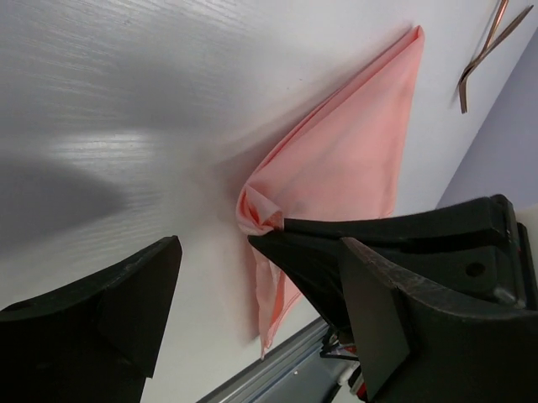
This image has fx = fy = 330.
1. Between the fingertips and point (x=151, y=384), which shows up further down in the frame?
Point (x=151, y=384)
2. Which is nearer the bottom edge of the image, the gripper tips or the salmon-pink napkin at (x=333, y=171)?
The gripper tips
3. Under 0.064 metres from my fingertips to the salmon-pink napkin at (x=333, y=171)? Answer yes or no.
No
